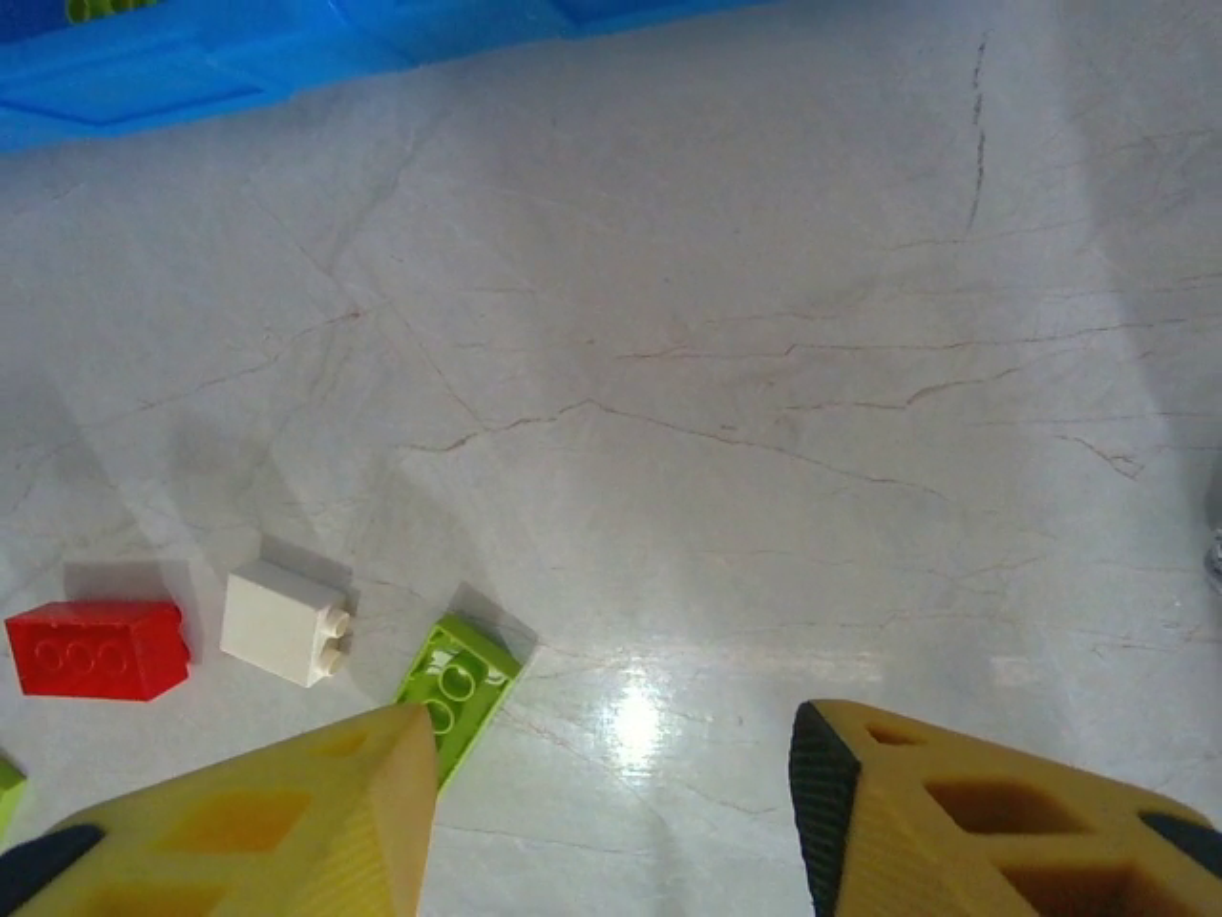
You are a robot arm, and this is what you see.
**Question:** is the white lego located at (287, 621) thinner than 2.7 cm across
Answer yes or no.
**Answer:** no

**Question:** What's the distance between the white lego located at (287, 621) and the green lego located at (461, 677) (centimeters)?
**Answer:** 6.4 cm

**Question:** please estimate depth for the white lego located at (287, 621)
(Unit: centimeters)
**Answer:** 25.7 cm

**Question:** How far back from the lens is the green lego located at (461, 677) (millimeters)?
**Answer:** 250 mm

